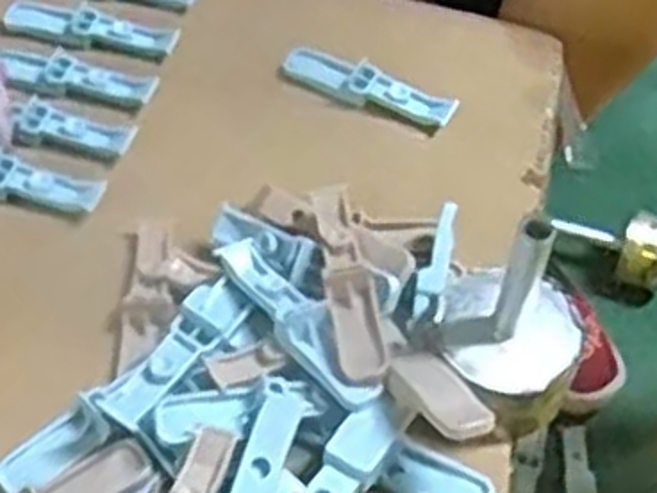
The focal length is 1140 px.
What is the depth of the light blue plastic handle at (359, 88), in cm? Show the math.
Opposite edges: (284, 59), (454, 113)
True size ≈ 9.7 cm
Apparent size = √((454 − 284)² + (113 − 59)²) = 178 px
Depth = focal length × true size ÷ apparent size = 1140 × 9.7 ÷ 178 = 62.1 cm
